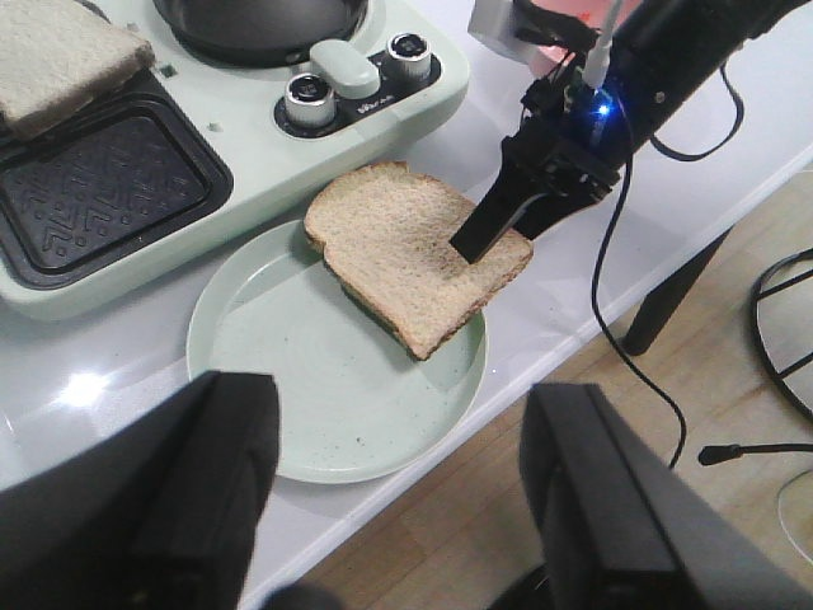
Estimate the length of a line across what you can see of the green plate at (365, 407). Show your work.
Real span ≈ 17.6 cm
Edges: (198, 301), (450, 430)
Span in pixels = √((450 − 198)² + (430 − 301)²) = 283 px
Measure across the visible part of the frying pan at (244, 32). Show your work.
Real span ≈ 12.8 cm
Edges: (174, 33), (351, 33)
Span in pixels = 351 − 174 = 177 px
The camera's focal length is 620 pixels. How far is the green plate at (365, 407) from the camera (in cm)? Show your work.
Distance = focal length × real span ÷ span in pixels = 620 × 17.6 ÷ 283 = 38.6 cm
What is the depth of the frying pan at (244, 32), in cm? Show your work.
Distance = focal length × real span ÷ span in pixels = 620 × 12.8 ÷ 177 = 44.8 cm
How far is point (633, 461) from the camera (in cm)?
8.9
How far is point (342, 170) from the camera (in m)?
0.438
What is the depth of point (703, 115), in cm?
54.0
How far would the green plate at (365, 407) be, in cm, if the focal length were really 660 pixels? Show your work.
Distance = focal length × real span ÷ span in pixels = 660 × 17.6 ÷ 283 = 41.0 cm
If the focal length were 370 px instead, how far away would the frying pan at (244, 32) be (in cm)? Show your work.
Distance = focal length × real span ÷ span in pixels = 370 × 12.8 ÷ 177 = 26.8 cm
